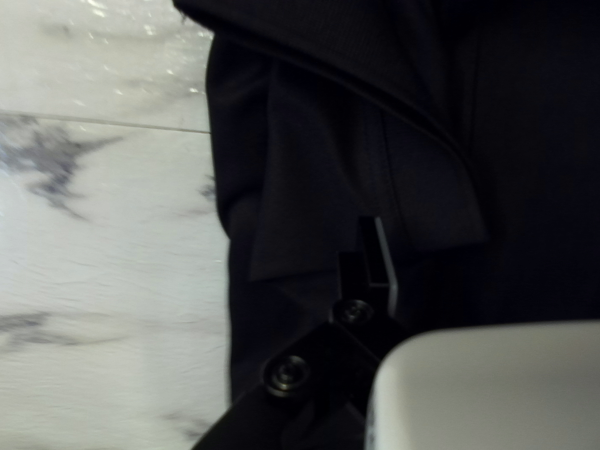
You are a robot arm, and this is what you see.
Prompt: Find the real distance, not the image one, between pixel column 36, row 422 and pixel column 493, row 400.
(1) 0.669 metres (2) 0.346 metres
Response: 2

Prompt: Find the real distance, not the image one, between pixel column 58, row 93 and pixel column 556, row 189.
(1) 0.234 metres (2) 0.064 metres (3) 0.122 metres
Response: 1

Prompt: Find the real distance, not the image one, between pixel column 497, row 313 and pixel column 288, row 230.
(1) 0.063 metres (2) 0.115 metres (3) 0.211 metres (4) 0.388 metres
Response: 2

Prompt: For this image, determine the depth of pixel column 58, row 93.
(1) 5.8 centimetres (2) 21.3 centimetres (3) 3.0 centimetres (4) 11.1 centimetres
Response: 2

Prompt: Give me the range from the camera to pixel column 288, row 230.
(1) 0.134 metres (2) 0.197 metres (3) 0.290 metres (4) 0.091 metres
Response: 2

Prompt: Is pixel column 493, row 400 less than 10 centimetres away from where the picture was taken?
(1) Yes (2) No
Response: 1

